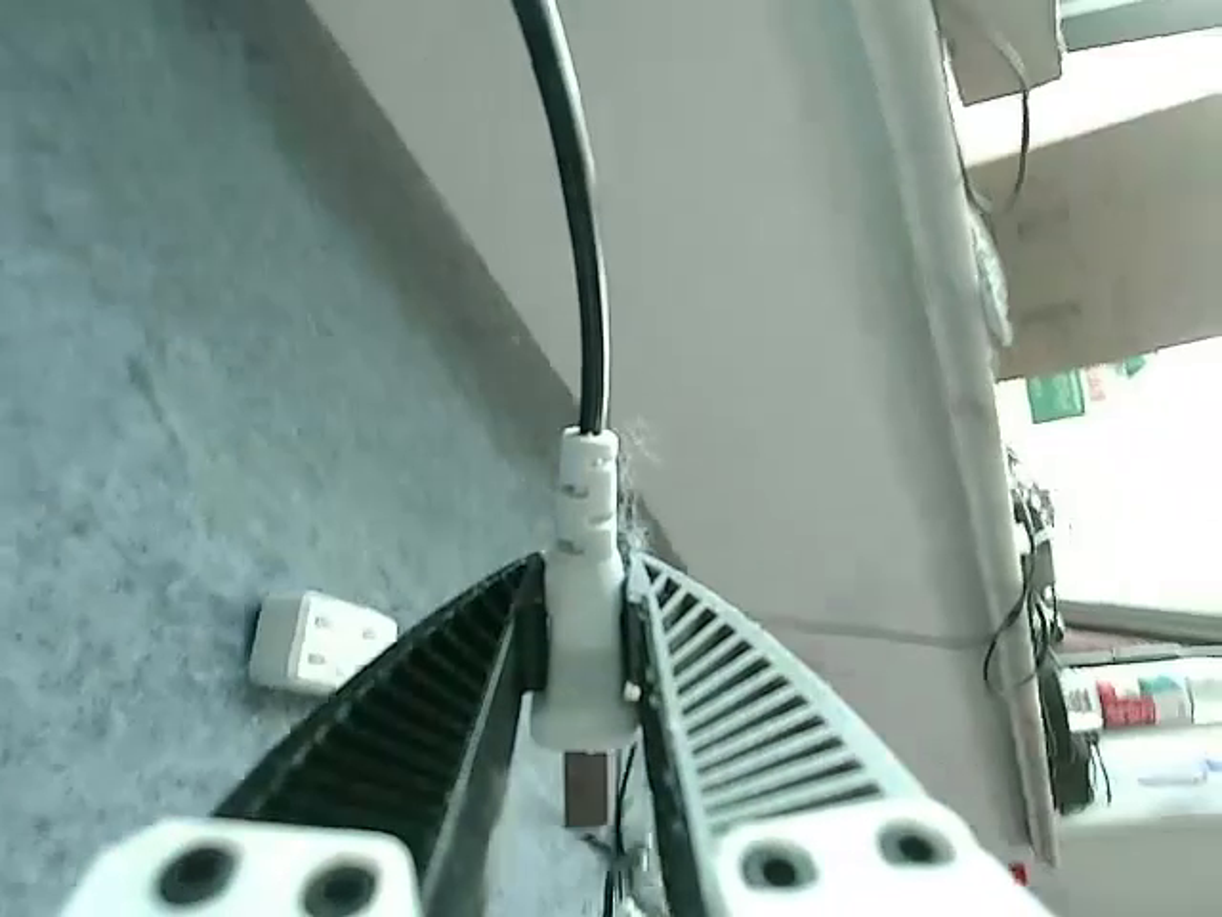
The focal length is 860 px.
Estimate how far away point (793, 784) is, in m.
0.08
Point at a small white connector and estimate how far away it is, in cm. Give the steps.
Pixel: (316, 639)
Endpoints: (314, 694), (333, 598)
Size in pixels = √((333 − 314)² + (694 − 598)²) = 98 px
Actual size ≈ 3.1 cm
Depth = focal length × actual size ÷ size in pixels = 860 × 3.1 ÷ 98 = 27.2 cm
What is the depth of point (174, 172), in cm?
29.9
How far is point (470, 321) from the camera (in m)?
0.49
